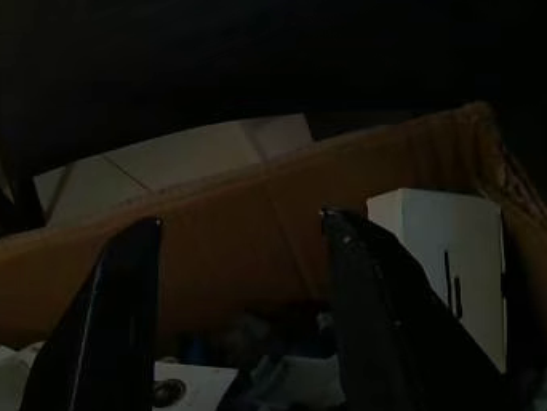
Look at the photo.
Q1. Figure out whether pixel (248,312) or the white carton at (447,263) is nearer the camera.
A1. The white carton at (447,263) is nearer.

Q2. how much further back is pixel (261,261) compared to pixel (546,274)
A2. 9.0 centimeters farther.

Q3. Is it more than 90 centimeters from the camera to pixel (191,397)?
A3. no

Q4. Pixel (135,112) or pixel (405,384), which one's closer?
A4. Pretty sure it's pixel (405,384).

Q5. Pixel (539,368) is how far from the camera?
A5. Maybe 38.9 centimeters.

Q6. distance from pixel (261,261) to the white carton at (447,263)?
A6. Somewhere around 12.1 centimeters.

